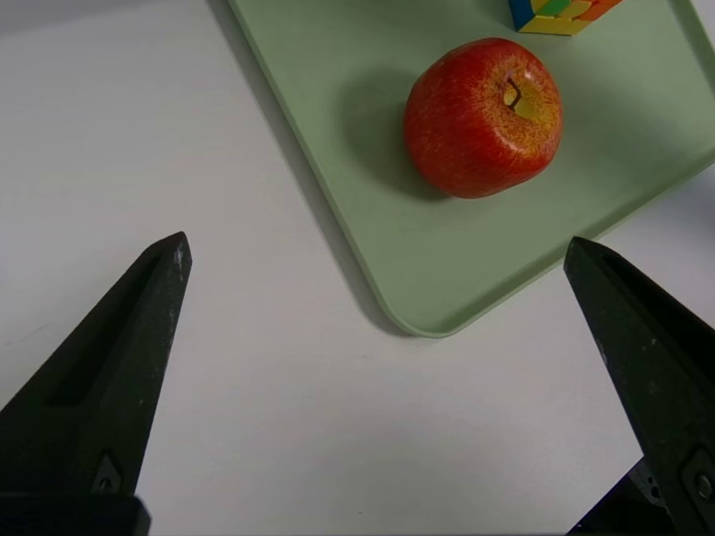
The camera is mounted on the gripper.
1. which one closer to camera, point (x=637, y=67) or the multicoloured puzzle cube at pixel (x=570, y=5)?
the multicoloured puzzle cube at pixel (x=570, y=5)
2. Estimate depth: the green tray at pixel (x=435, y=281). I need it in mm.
289 mm
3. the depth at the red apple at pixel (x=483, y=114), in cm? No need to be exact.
24 cm
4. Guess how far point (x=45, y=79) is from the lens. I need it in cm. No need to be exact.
23 cm
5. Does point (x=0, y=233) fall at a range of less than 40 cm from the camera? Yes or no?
yes
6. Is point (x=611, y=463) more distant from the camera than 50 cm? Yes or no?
no
